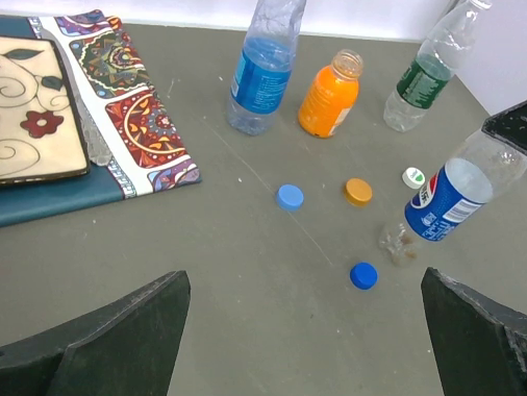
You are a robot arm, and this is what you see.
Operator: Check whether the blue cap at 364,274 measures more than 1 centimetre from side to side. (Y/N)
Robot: Y
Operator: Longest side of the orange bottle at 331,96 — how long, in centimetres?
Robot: 12.0 centimetres
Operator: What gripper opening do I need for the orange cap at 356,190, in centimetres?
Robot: 3.9 centimetres
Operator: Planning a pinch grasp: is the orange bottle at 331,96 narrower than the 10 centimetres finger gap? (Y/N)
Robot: Y
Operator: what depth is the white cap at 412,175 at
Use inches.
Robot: 23.7 inches
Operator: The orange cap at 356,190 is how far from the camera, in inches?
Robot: 21.3 inches
